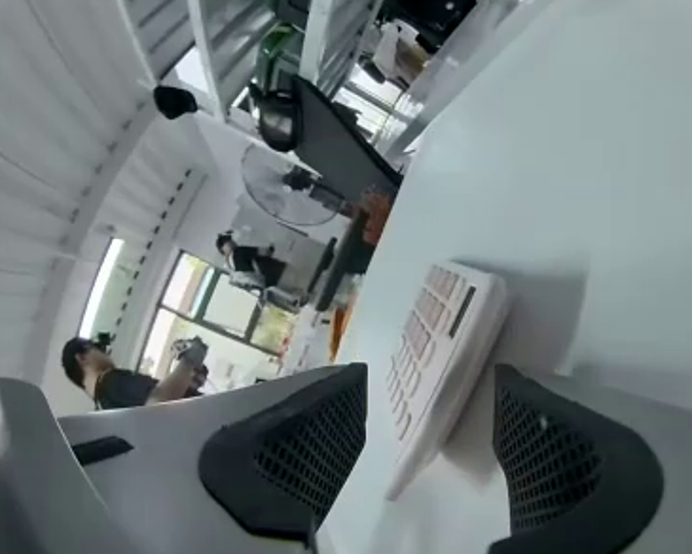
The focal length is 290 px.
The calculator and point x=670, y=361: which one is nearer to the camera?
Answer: point x=670, y=361
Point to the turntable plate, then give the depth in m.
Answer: not in the image
